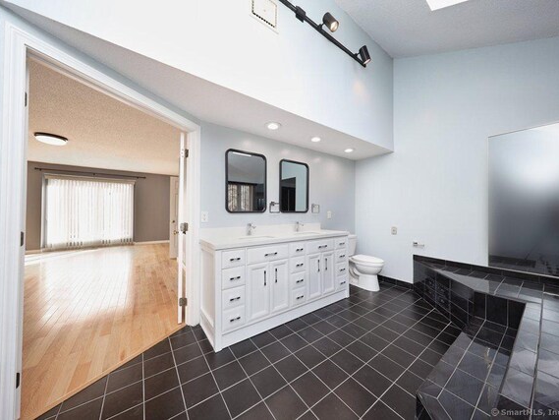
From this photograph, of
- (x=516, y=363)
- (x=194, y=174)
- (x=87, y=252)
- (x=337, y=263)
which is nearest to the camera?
(x=516, y=363)

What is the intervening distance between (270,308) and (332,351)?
25.2 inches

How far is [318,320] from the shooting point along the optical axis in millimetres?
2179

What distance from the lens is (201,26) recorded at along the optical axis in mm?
1378

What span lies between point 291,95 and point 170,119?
108 centimetres

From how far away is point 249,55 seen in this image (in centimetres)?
160

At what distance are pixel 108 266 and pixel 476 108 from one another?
20.9 ft

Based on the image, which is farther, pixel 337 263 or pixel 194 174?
pixel 337 263

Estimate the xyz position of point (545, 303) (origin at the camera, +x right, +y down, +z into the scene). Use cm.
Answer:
(215, 76, 166)

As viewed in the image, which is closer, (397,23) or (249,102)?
(249,102)

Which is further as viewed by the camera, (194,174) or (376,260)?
(376,260)

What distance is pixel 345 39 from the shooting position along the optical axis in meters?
2.33

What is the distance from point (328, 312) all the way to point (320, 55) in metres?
2.76

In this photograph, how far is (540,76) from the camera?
2079 mm

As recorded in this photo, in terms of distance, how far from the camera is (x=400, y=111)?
9.94 feet

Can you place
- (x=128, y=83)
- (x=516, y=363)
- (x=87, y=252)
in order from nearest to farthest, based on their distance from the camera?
1. (x=516, y=363)
2. (x=128, y=83)
3. (x=87, y=252)

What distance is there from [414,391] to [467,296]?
48.3 inches

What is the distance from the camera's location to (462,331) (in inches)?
74.0

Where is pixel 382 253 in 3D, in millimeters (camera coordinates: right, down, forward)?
(1622, 683, 3228)

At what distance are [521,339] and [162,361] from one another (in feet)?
7.96

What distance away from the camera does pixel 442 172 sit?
266 cm

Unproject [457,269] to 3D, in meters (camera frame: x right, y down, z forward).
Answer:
(2.19, 0.73, 2.53)

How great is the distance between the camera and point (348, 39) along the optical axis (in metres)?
2.36
